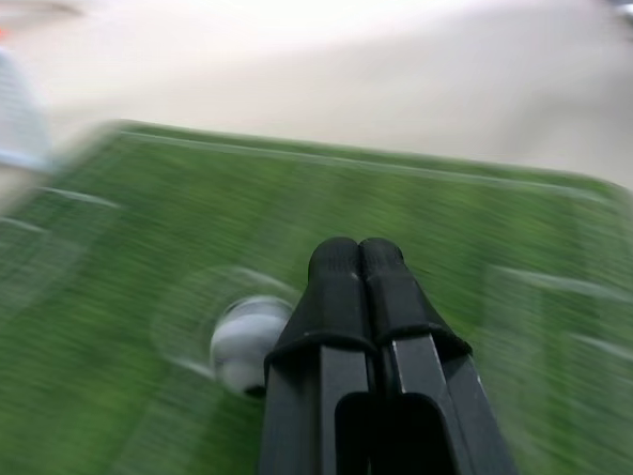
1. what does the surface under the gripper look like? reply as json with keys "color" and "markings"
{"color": "green", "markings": "white lines like a sports pitch"}
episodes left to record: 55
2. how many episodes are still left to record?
55 episodes
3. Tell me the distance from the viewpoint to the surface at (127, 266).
14.8 cm
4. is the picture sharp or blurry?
blurry, looks like motion blur
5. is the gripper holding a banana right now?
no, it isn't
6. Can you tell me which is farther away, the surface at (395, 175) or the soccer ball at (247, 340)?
the surface at (395, 175)
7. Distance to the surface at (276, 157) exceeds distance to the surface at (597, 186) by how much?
3.4 cm
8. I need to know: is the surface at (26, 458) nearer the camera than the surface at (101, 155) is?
yep
